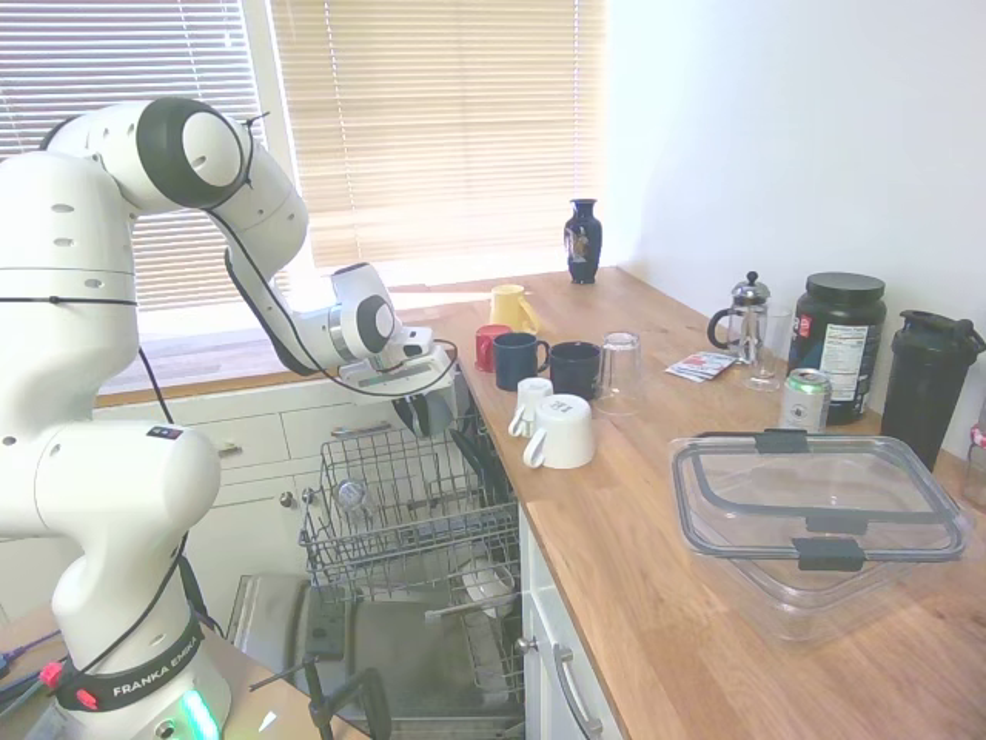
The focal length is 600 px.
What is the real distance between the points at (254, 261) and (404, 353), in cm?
32.2
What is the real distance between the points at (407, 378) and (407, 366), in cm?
2.6
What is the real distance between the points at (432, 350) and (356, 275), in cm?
18.5
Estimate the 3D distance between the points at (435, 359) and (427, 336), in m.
0.043
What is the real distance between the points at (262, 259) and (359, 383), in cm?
37.2
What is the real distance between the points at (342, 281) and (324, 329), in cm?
9.4
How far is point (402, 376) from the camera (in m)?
1.084
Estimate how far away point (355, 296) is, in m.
0.942
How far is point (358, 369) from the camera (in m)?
1.087
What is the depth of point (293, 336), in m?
0.914
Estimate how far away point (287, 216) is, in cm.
73.3
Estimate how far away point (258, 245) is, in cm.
75.2
